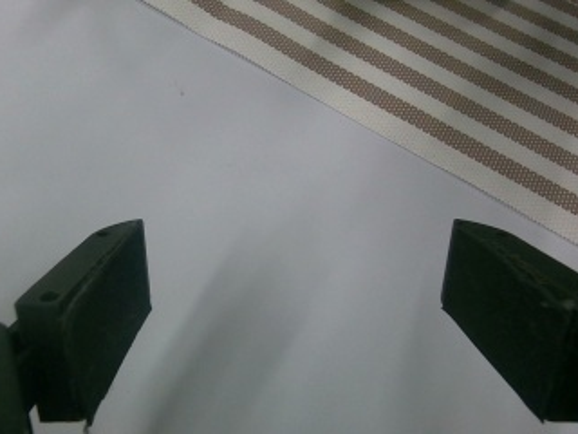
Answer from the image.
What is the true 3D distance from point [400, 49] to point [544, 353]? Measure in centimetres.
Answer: 18.0 centimetres
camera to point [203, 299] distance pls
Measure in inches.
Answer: 5.6 inches
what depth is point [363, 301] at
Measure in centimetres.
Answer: 15.3 centimetres
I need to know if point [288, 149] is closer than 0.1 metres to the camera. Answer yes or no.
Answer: No
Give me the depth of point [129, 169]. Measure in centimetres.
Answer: 15.8 centimetres
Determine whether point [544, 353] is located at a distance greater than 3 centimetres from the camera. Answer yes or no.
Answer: Yes
